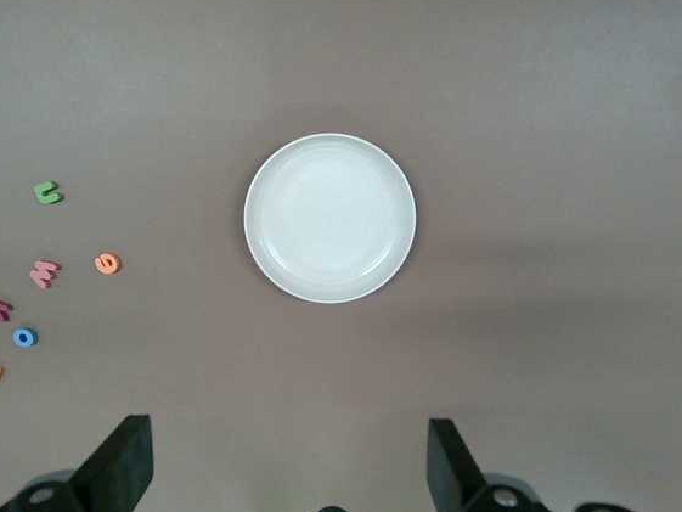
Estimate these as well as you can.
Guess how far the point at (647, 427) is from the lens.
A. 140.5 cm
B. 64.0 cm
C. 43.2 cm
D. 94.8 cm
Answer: B
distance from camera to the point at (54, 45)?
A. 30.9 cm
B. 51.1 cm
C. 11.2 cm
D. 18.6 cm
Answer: B
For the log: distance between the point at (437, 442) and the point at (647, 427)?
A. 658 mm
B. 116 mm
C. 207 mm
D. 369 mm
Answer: A
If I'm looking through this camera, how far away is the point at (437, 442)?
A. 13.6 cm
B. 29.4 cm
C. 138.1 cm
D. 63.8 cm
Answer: A
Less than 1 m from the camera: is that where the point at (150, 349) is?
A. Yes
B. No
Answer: A
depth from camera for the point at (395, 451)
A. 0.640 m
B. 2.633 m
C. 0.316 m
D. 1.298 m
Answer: A
